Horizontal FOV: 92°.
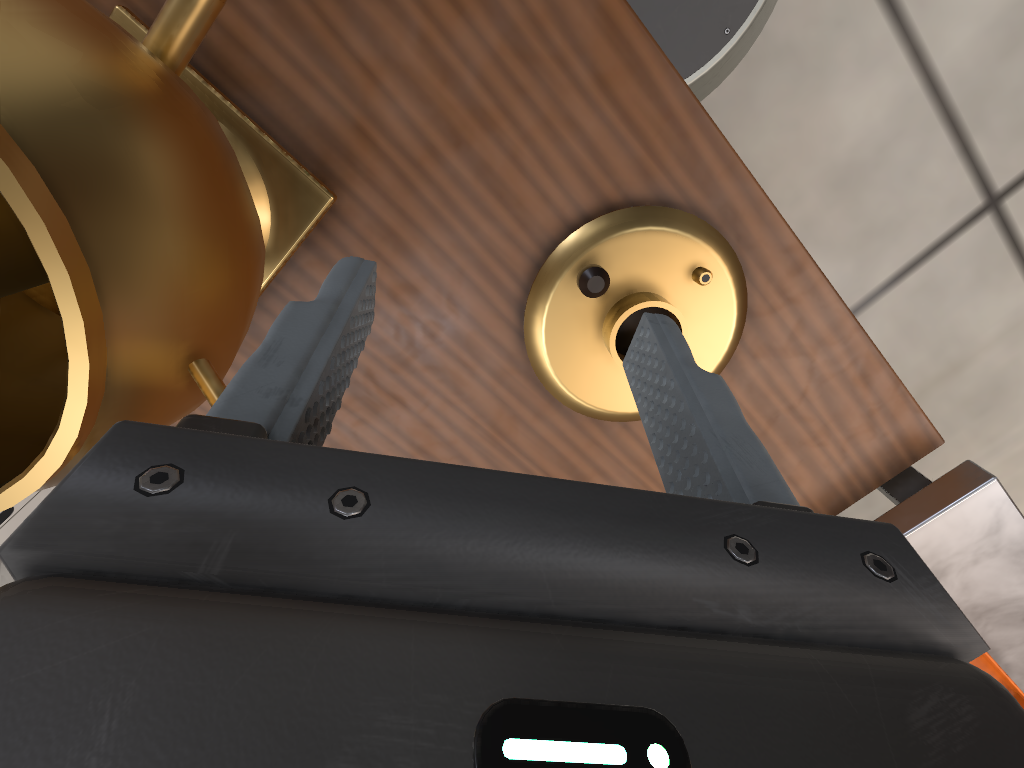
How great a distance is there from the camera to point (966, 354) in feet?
4.054

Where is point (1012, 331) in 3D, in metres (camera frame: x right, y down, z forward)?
(1.219, -0.128, 1.215)

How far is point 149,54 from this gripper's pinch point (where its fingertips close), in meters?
0.184

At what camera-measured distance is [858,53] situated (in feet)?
3.089

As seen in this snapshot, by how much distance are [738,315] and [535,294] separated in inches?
6.25

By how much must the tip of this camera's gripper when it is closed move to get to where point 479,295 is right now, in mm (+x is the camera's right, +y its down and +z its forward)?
(-24, -48, 237)

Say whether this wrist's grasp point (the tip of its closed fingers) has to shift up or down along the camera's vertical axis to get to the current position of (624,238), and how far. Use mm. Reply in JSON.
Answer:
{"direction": "up", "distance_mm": 83}

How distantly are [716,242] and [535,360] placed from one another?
0.523ft

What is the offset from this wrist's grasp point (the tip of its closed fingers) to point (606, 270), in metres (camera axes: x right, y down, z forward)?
(0.070, -0.062, 0.214)

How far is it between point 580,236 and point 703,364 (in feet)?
0.477

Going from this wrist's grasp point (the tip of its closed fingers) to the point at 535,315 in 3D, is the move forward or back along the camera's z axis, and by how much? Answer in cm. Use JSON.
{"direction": "forward", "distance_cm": 22.9}

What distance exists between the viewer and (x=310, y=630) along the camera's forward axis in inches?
1.81

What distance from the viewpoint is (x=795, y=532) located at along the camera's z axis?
0.231 ft

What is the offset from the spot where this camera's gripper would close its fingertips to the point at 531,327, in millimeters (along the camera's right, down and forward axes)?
(16, -23, 235)

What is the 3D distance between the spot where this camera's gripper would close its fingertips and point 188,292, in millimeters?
118

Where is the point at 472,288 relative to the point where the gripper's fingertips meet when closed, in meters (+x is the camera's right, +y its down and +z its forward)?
(-0.029, -0.053, 0.234)

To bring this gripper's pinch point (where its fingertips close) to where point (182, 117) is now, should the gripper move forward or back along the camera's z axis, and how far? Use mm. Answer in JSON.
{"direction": "forward", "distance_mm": 32}

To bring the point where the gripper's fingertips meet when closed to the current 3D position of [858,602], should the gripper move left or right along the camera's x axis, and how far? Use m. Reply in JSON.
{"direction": "right", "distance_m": 0.045}

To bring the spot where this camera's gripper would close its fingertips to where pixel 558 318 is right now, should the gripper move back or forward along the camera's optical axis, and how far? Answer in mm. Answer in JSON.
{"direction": "forward", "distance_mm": 227}

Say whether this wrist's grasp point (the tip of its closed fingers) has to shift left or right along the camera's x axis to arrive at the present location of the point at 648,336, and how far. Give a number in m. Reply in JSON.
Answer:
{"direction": "right", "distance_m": 0.041}
